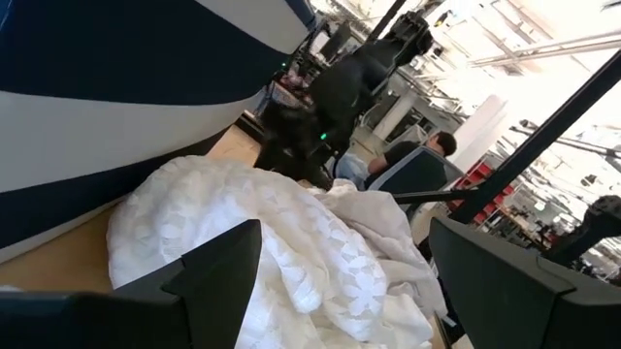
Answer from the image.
Input: Which of these two is further from the camera: pixel 82,238, pixel 248,17?
Output: Pixel 82,238
Input: Q: distance between pixel 92,86 and pixel 533,304, in millimeters?
Output: 170 mm
Input: How much distance separates the camera from pixel 518,261, in millimeters?
Output: 69 mm
